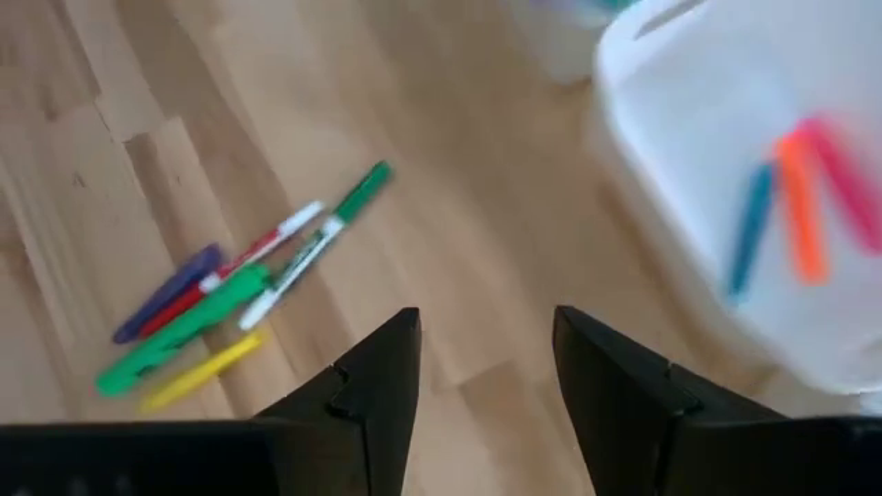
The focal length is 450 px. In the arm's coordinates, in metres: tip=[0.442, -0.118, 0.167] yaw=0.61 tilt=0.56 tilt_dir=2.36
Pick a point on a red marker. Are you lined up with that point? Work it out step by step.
Red marker: at (273, 239)
Where the gripper would land: (493, 330)
Error right in the picture ≈ -0.139 m
Error up in the picture ≈ 0.057 m
Picture right, in the arm's axes = (cos(yaw), sin(yaw)) = (cos(0.61), sin(0.61)) = (0.820, 0.573)
Picture up, in the arm's axes = (-sin(yaw), cos(yaw)) = (-0.573, 0.820)
Move = error right × picture right + error up × picture up = -0.139 × (0.820, 0.573) + 0.057 × (-0.573, 0.820) = (-0.147, -0.033) m
Target = tip + move = (0.442, -0.118) + (-0.147, -0.033) = (0.295, -0.151) m
Length of the move = √((-0.147)² + (-0.033)²) = 0.151 m
Lined up (within 0.02 m)? 0.151 ≥ 0.02, so no
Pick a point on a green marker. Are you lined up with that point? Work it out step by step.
Green marker: at (345, 214)
Where the gripper would land: (493, 330)
Error right in the picture ≈ -0.093 m
Error up in the picture ≈ 0.073 m
Picture right, in the arm's axes = (cos(yaw), sin(yaw)) = (cos(0.61), sin(0.61)) = (0.820, 0.573)
Picture up, in the arm's axes = (-sin(yaw), cos(yaw)) = (-0.573, 0.820)
Move = error right × picture right + error up × picture up = -0.093 × (0.820, 0.573) + 0.073 × (-0.573, 0.820) = (-0.118, 0.007) m
Target = tip + move = (0.442, -0.118) + (-0.118, 0.007) = (0.324, -0.111) m
Length of the move = √((-0.118)² + 0.007²) = 0.118 m
Lined up (within 0.02 m)? 0.118 ≥ 0.02, so no
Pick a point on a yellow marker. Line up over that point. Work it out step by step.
Yellow marker: at (197, 376)
Where the gripper would land: (493, 330)
Error right in the picture ≈ -0.181 m
Error up in the picture ≈ -0.030 m
Picture right, in the arm's axes = (cos(yaw), sin(yaw)) = (cos(0.61), sin(0.61)) = (0.820, 0.573)
Picture up, in the arm's axes = (-sin(yaw), cos(yaw)) = (-0.573, 0.820)
Move = error right × picture right + error up × picture up = -0.181 × (0.820, 0.573) + (-0.030) × (-0.573, 0.820) = (-0.131, -0.128) m
Target = tip + move = (0.442, -0.118) + (-0.131, -0.128) = (0.311, -0.246) m
Length of the move = √((-0.131)² + (-0.128)²) = 0.183 m
Lined up before moving (within 0.02 m)? 0.183 ≥ 0.02, so no
